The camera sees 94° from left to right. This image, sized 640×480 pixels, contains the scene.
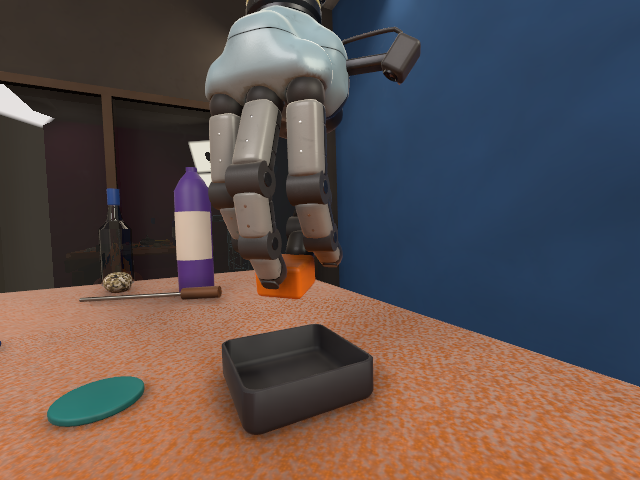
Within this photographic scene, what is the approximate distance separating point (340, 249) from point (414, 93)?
5.031ft

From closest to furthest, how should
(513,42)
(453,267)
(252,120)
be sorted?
(252,120)
(513,42)
(453,267)

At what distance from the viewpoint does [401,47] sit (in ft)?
0.681

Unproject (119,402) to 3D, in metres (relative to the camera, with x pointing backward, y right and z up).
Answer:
(-0.218, -0.147, -0.119)

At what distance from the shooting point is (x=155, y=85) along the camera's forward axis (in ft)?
5.541

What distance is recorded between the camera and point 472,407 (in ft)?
0.688

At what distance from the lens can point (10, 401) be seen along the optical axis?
0.235 meters

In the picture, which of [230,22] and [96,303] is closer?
[96,303]

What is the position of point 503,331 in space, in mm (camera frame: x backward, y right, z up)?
(-1146, 705, -352)

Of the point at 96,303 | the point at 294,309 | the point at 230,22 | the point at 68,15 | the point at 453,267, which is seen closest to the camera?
the point at 294,309

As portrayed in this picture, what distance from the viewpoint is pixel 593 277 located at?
0.893 m

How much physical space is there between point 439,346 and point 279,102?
28.1cm

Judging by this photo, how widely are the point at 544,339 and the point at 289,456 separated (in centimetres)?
117.7

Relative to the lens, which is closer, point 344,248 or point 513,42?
point 513,42

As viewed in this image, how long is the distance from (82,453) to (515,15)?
4.991 ft

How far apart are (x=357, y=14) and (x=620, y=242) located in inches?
74.52

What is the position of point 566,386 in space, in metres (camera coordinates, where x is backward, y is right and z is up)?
(-0.232, 0.192, -0.114)

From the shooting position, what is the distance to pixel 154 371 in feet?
0.912

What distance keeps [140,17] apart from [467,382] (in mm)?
2243

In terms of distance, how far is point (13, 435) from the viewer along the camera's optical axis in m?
0.194

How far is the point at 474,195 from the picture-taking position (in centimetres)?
122.9

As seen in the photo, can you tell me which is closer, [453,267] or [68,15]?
[453,267]

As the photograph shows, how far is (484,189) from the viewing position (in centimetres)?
118.8
